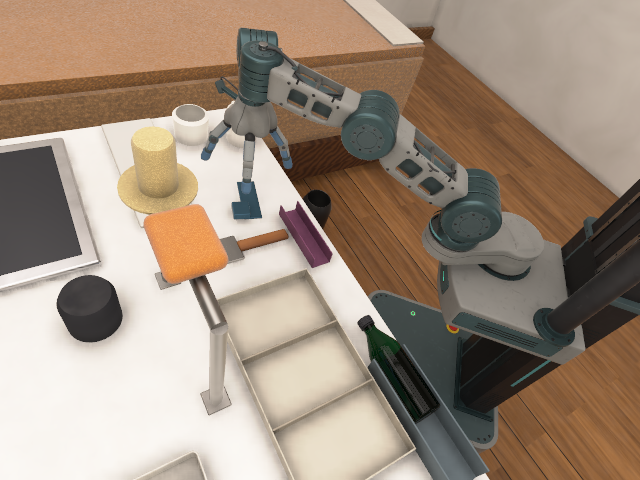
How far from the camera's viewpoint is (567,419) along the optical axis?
5.608 feet

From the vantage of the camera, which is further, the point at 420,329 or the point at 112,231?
the point at 420,329

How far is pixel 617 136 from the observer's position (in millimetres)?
2681

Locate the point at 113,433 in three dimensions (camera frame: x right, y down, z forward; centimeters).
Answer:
(-34.2, 32.0, 70.9)

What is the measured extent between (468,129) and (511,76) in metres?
0.668

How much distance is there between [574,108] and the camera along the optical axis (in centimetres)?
285.7

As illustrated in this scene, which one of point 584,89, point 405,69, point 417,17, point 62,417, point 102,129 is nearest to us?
point 62,417

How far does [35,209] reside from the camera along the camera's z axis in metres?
0.933

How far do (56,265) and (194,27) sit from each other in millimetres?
1191

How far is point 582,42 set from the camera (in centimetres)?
270.7

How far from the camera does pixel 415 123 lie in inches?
111.74

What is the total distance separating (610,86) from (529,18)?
745mm

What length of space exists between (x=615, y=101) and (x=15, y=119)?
3.093 meters

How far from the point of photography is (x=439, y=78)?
330.2cm

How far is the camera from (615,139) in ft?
8.842

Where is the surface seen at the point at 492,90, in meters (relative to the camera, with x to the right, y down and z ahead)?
(1.349, -1.169, 3.350)

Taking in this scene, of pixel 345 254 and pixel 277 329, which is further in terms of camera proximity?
pixel 345 254

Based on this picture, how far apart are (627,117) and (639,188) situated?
220.0cm

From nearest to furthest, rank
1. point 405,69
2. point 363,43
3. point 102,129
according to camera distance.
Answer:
point 102,129 < point 363,43 < point 405,69

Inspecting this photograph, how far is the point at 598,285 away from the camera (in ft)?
2.561

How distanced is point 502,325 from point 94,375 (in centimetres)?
80.4

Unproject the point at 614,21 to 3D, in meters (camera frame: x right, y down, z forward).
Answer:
(1.738, -1.290, 2.529)

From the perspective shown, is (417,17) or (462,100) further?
(417,17)
